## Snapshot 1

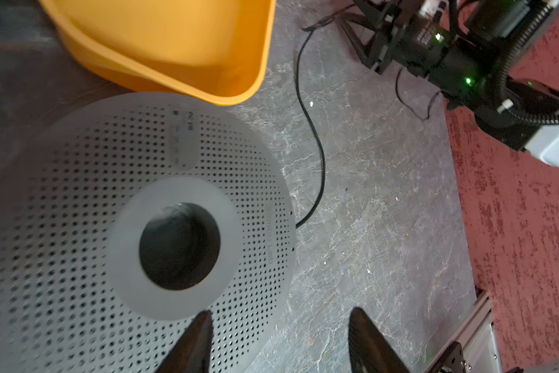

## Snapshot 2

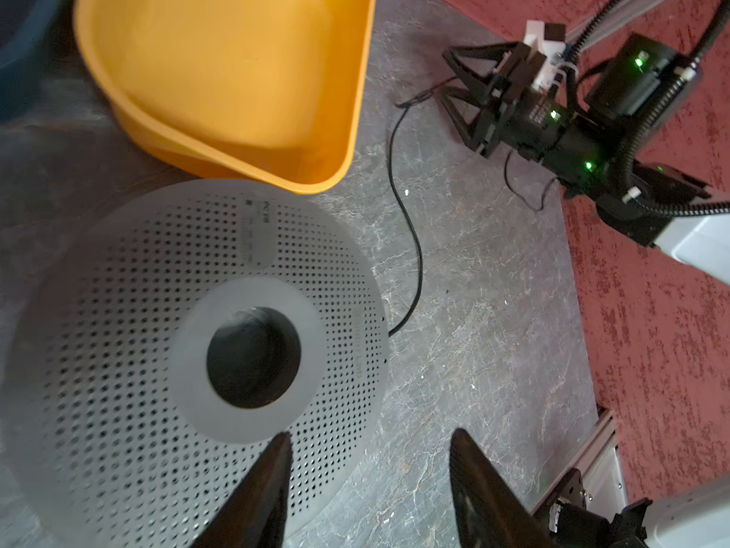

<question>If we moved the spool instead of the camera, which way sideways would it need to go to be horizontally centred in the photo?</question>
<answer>right</answer>
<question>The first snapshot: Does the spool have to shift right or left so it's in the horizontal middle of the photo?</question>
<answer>right</answer>
